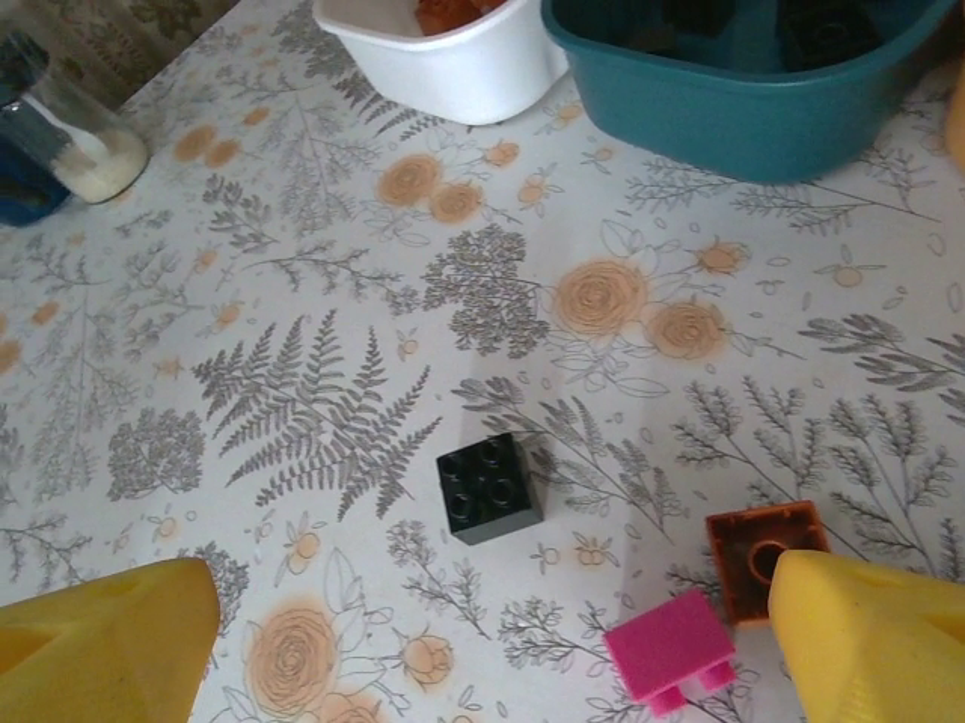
Is the black brick at (489, 485) over 2 in across?
Options: Yes | No
No
Locate the black brick at (489, 485) first; is the orange-brown brick at (762, 546) on its left or right side in the image?
Options: left | right
right
Tell me whether the pink brick at (673, 646) needs to go down or up in the image to reach the black brick at (489, 485).
Options: down | up
up
Which 3D move takes the orange-brown brick at (762, 546) to the pink brick at (673, 646), stated as camera left/right, up/down and forward/back distances?
Options: 1.2 in right, then 0.9 in down, then 0.5 in back | 1.2 in right, then 0.9 in up, then 0.5 in back | 1.2 in left, then 0.9 in up, then 0.5 in back | 1.2 in left, then 0.9 in down, then 0.5 in back
1.2 in left, then 0.9 in down, then 0.5 in back
